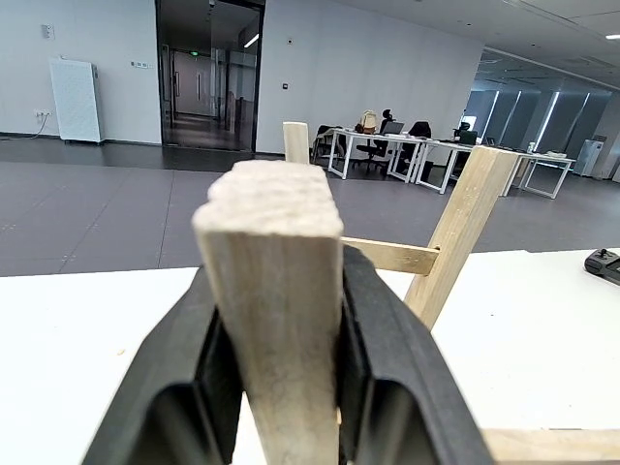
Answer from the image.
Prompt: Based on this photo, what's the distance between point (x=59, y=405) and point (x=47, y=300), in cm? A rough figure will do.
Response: 16 centimetres.

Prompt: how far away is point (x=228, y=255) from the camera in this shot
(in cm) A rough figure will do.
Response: 5 centimetres.

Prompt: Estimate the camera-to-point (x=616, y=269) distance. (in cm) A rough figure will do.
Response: 59 centimetres.

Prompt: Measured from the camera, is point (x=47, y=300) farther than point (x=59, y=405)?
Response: Yep.

